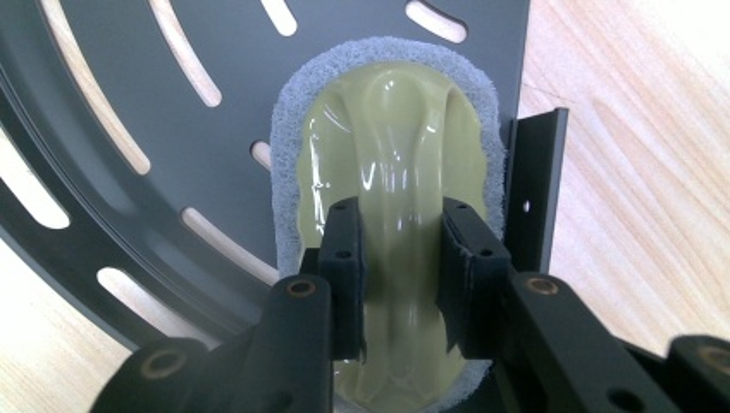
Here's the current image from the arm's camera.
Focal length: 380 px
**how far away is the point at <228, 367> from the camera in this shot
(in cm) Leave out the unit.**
6.2

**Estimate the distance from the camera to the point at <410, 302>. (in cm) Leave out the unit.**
9.4

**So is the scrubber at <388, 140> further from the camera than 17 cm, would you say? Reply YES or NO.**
NO.

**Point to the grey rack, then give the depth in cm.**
<174, 112>, 15.1 cm

